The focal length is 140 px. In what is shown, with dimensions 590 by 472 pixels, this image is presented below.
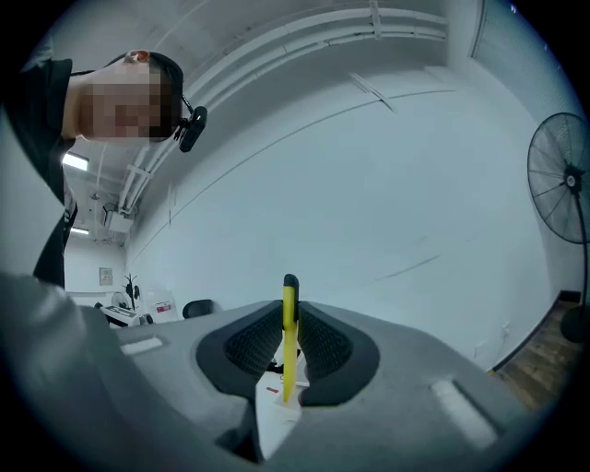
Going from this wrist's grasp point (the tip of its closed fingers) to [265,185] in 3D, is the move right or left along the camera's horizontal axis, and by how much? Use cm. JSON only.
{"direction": "left", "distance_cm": 16.0}

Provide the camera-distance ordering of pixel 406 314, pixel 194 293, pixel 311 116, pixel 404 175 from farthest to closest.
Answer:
pixel 194 293, pixel 311 116, pixel 404 175, pixel 406 314

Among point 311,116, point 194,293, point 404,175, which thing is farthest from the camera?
point 194,293

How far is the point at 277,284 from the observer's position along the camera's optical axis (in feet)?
2.523

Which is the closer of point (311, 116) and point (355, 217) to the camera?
point (355, 217)

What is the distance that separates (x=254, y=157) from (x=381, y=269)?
1.110 metres

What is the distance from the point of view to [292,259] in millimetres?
758

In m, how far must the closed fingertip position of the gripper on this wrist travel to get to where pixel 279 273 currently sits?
0.696

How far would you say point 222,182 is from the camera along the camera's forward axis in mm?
1070

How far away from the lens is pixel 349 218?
67.7 centimetres

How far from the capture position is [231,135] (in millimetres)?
1159

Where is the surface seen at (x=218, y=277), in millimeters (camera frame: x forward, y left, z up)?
(955, 554, -350)

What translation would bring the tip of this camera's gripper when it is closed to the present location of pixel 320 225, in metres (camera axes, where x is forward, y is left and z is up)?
(0.622, -0.164, 0.084)

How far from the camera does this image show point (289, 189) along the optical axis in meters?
0.828

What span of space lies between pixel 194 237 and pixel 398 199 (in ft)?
5.049

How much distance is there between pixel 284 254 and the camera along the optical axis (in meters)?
0.780

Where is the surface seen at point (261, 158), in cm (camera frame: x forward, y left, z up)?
(95.2, 22.0, 54.4)

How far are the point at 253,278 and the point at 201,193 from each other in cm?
96.9

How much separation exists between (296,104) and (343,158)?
0.738m

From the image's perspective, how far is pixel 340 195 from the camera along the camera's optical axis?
0.709 meters

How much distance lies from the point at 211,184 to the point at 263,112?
0.851 metres

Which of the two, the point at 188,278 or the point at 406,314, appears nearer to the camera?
the point at 406,314

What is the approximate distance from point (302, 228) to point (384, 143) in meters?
0.710

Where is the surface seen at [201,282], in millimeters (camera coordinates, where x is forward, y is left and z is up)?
(1028, 766, -442)

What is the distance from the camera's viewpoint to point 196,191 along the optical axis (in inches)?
47.67

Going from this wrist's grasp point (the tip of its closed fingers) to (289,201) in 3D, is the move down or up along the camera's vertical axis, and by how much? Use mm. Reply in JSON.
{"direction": "up", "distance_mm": 230}

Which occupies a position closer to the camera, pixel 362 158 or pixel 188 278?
pixel 362 158
